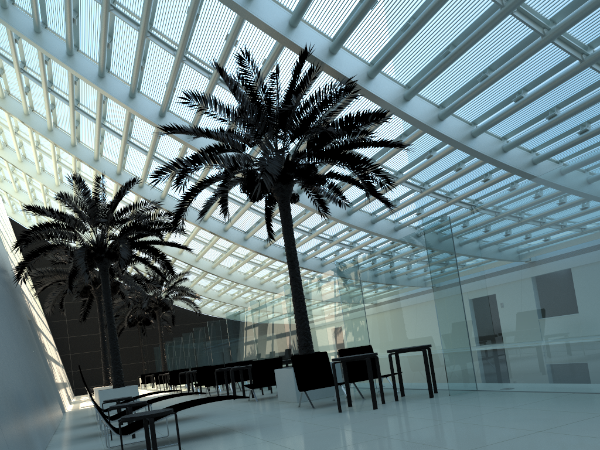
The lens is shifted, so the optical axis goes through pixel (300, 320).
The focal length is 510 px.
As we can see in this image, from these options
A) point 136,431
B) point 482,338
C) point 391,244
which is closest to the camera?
point 136,431

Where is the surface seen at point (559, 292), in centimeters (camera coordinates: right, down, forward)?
(310, -33, 612)

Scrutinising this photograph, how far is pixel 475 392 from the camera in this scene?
7.37m

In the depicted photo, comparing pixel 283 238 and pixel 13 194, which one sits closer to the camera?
pixel 283 238

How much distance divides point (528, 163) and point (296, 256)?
21.5ft

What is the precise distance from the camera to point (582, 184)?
570cm

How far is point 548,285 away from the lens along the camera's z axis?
6.24m

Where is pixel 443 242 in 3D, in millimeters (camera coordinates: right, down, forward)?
(2137, -1160, 7621)

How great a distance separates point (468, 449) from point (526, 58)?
330 inches

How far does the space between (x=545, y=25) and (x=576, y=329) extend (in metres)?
6.03

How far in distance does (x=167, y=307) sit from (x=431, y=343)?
21.2 m

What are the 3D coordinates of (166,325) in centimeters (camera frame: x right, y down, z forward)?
(-932, 38, 3558)

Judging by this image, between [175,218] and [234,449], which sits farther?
[175,218]

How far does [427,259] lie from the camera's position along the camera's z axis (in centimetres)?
830

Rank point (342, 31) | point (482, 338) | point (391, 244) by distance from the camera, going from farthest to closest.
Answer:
point (342, 31) → point (391, 244) → point (482, 338)

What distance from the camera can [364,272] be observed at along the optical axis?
10.1 meters

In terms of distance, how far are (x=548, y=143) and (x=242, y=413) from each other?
9.77 metres

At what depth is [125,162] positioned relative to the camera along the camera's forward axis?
20.2 meters

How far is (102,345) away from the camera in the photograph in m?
19.5

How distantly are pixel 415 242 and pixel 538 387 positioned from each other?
10.3ft

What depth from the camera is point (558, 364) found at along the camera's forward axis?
20.5 feet

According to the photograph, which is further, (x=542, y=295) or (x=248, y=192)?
(x=248, y=192)

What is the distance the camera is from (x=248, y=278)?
2812 centimetres
